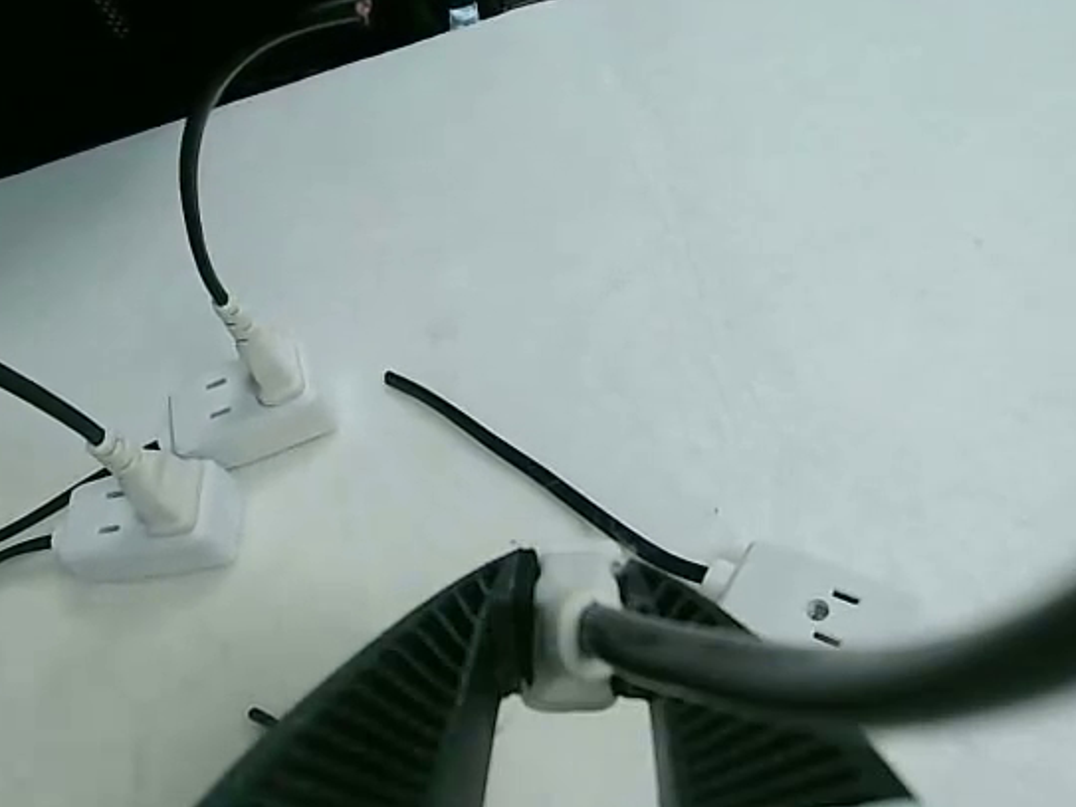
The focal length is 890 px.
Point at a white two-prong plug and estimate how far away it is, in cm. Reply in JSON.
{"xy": [165, 514], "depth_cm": 25.5}
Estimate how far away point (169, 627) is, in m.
0.27
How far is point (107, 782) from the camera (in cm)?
25.2
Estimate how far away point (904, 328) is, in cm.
28.1
